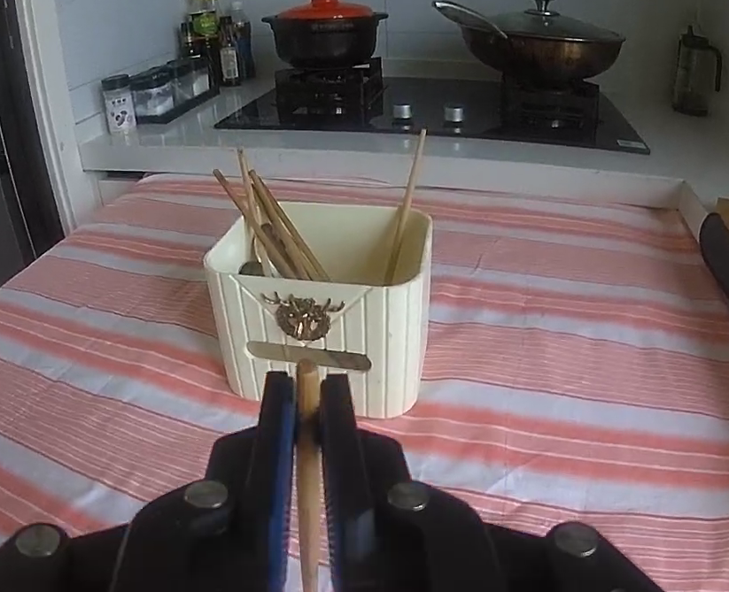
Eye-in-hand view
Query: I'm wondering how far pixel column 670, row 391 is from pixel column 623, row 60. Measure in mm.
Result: 985
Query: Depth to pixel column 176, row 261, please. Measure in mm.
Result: 627
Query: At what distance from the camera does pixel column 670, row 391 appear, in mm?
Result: 426
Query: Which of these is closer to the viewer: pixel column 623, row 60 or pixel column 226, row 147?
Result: pixel column 226, row 147
